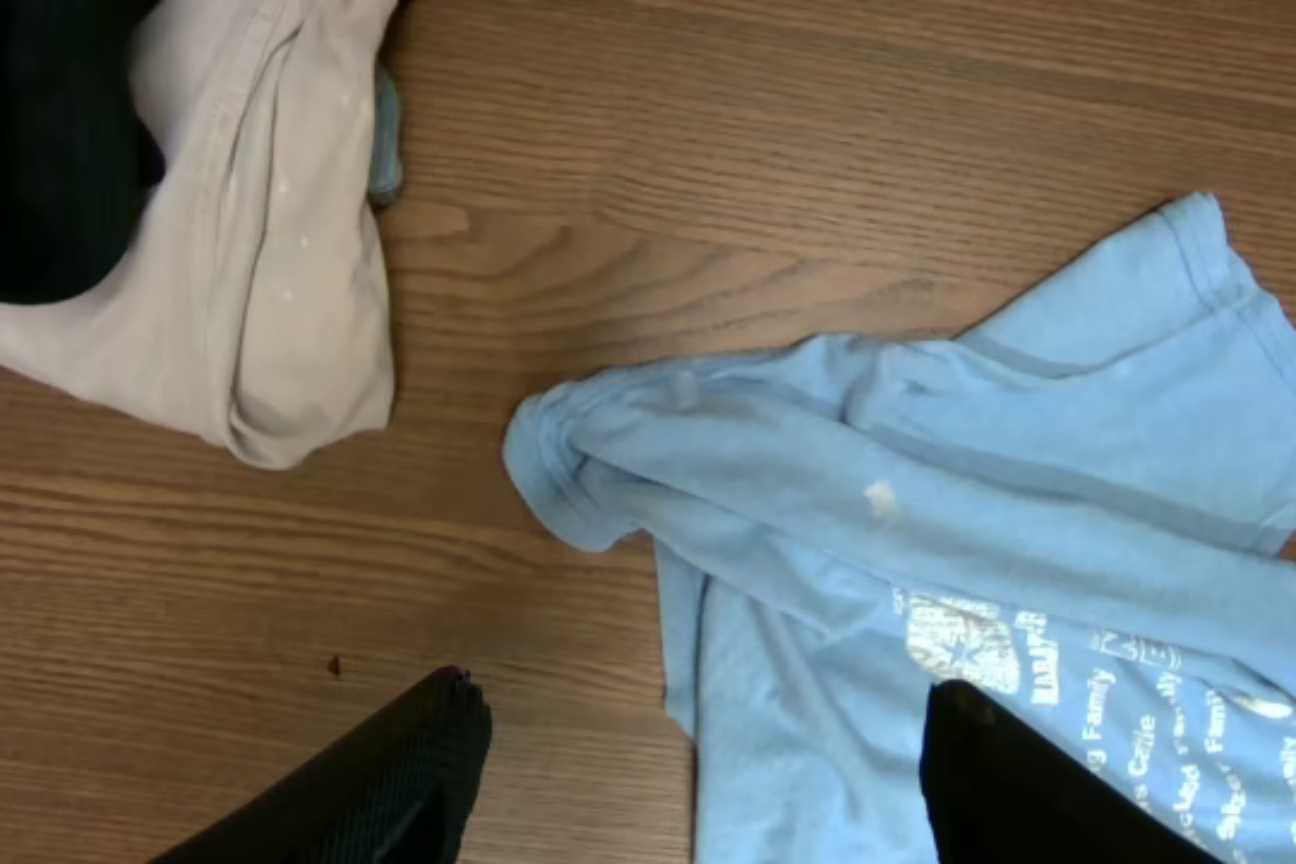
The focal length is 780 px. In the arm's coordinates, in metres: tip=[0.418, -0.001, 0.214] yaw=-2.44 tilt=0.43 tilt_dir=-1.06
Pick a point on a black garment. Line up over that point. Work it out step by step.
Black garment: pixel (49, 164)
Where the gripper would land: (656, 507)
Offset right in the image ≈ -0.170 m
Offset up in the image ≈ 0.101 m
Image right, in the arm's axes = (cos(yaw), sin(yaw)) = (cos(-2.44), sin(-2.44)) = (-0.764, -0.645)
Image up, in the arm's axes = (-sin(yaw), cos(yaw)) = (0.645, -0.764)
Move = offset right * image right + offset up * image up = -0.170 * (-0.764, -0.645) + 0.101 * (0.645, -0.764) = (0.195, 0.032) m
New position = tip + move = (0.418, -0.001) + (0.195, 0.032) = (0.613, 0.031) m
Length of the move = sqrt(0.195^2 + 0.032^2) = 0.198 m
Already lined up (within 0.02 m)? 0.198 >= 0.02, so no
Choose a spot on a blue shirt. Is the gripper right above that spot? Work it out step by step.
Blue shirt: pixel (994, 507)
Where the gripper would land: (656, 507)
Offset right in the image ≈ 0.141 m
Offset up in the image ≈ -0.003 m
Image right, in the arm's axes = (cos(yaw), sin(yaw)) = (cos(-2.44), sin(-2.44)) = (-0.764, -0.645)
Image up, in the arm's axes = (-sin(yaw), cos(yaw)) = (0.645, -0.764)
Move = offset right * image right + offset up * image up = 0.141 * (-0.764, -0.645) + (-0.003) * (0.645, -0.764) = (-0.110, -0.089) m
New position = tip + move = (0.418, -0.001) + (-0.110, -0.089) = (0.308, -0.090) m
Length of the move = sqrt((-0.110)^2 + (-0.089)^2) = 0.141 m
Lined up (within 0.02 m)? 0.141 >= 0.02, so no
